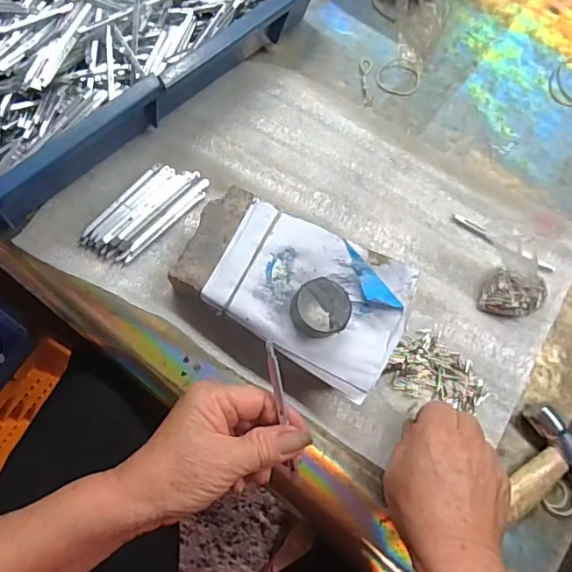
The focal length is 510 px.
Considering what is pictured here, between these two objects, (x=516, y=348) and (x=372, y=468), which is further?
(x=516, y=348)

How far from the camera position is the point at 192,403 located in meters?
0.302

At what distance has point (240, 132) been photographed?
1.413 ft

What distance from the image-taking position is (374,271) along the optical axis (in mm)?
387

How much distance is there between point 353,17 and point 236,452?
424 millimetres

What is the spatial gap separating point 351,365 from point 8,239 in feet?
0.922

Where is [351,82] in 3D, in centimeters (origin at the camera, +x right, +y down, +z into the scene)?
(5.8, -19.3, 48.1)

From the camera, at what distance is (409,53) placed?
0.495m

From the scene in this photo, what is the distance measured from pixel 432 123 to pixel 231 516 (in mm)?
680

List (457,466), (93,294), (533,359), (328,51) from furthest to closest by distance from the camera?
1. (328,51)
2. (533,359)
3. (93,294)
4. (457,466)

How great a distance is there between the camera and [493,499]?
348 millimetres

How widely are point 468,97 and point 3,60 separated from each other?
0.413 meters

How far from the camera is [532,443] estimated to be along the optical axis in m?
0.425

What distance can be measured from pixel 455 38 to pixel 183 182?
1.011ft

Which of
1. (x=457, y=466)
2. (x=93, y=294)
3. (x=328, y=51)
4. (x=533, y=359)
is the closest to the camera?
(x=457, y=466)

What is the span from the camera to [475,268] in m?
0.454

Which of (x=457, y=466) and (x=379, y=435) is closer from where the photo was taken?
(x=457, y=466)

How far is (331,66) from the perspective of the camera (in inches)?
18.99

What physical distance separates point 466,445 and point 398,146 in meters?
0.249

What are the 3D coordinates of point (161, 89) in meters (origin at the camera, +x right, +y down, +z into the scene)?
(-0.094, -0.149, 0.363)

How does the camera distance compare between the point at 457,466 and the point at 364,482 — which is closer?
the point at 457,466

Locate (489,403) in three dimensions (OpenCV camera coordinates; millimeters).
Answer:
(152, 88, 427)

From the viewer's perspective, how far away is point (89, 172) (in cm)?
40.3
